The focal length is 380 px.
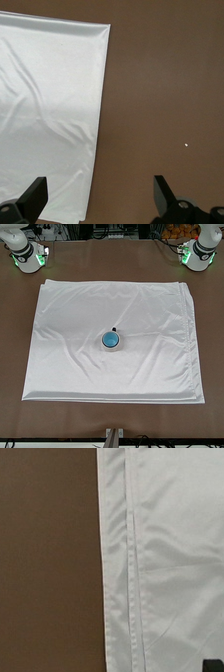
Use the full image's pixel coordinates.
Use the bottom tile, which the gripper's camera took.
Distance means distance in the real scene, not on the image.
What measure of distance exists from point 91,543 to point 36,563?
0.309 ft

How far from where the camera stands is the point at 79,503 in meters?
0.603

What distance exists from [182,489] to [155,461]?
6.2 cm

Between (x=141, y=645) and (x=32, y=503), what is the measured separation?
29.5 cm

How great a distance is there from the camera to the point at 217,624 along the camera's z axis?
64.8 centimetres

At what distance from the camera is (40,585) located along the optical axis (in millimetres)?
629

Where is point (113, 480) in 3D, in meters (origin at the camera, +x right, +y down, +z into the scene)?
(0.003, -0.125, 0.595)

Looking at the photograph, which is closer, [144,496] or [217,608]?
[144,496]

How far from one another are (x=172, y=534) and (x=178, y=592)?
98mm

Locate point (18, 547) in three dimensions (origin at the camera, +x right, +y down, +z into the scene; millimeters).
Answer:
(-150, -21, 615)

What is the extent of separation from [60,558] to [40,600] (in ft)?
0.259

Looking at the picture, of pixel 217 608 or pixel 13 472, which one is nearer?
pixel 13 472

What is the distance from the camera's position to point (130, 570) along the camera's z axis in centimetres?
62.5

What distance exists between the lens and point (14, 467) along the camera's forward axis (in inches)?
23.20

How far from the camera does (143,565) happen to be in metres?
0.624

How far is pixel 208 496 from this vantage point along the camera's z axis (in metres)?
0.603

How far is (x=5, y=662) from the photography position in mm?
656

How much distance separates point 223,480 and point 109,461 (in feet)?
0.603

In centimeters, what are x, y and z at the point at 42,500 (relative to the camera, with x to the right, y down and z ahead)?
(-10.9, -9.4, 60.1)

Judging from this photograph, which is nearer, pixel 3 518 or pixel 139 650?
pixel 3 518

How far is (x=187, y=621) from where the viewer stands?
64.6cm
